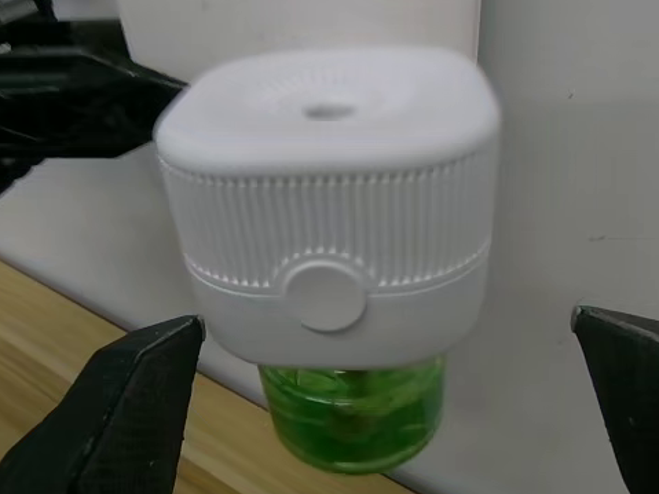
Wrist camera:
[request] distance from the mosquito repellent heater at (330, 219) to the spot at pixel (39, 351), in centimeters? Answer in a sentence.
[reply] The vector from the mosquito repellent heater at (330, 219) to the spot at pixel (39, 351) has a length of 42.1 cm.
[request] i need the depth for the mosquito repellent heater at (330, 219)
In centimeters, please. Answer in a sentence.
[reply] The mosquito repellent heater at (330, 219) lies at roughly 7.6 cm from the camera.
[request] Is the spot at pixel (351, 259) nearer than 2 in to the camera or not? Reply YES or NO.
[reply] NO
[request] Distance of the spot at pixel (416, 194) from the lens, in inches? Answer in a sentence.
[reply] The camera sees the spot at pixel (416, 194) at a depth of 2.9 in.
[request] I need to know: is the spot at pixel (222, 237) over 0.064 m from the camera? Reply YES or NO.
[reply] YES
